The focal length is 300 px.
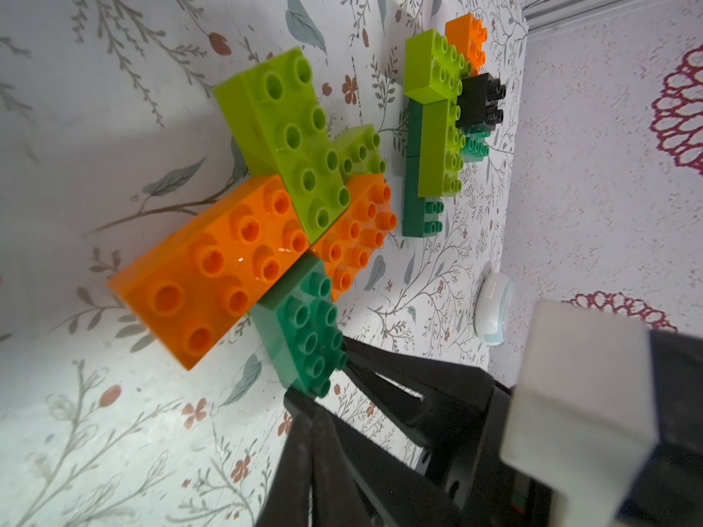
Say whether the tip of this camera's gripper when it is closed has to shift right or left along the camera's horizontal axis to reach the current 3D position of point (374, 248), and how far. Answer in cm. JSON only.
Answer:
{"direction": "right", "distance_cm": 2.3}

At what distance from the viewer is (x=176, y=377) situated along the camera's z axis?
11.3 cm

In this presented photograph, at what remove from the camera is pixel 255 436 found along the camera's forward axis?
151 mm

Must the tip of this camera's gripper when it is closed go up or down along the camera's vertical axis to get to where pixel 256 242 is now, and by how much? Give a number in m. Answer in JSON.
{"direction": "up", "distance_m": 0.057}

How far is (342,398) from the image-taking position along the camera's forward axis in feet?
0.689

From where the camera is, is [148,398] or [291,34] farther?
[291,34]

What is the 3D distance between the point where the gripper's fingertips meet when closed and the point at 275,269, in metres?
0.052

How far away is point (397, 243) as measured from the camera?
0.805ft

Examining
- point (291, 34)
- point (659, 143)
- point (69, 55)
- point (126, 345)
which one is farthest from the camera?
point (659, 143)

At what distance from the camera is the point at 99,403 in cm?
9.3

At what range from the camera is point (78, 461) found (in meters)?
0.090

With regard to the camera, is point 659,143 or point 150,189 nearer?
point 150,189

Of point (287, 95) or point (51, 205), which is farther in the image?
point (287, 95)

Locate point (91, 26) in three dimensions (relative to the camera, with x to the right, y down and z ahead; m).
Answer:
(-0.079, -0.068, 0.080)

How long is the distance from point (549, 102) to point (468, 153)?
1.529 ft

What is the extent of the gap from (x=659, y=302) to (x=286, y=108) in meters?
0.683

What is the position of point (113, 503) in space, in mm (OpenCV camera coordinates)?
(-89, 84, 100)

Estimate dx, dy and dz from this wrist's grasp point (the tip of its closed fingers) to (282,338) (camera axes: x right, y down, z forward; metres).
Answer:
(-0.017, -0.021, 0.024)

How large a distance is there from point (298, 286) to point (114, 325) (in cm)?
6.6

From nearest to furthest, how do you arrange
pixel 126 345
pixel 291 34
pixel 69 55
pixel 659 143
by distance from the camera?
pixel 69 55, pixel 126 345, pixel 291 34, pixel 659 143

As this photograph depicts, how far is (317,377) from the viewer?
134 millimetres

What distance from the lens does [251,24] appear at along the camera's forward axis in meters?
0.121

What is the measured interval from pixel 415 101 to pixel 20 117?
0.743 feet

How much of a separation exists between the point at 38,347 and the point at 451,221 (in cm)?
34.4

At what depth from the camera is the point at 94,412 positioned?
3.61 inches

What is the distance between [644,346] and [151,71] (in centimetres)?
15.3

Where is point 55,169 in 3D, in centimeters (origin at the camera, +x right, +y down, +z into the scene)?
(-8.8, -2.6, 7.7)
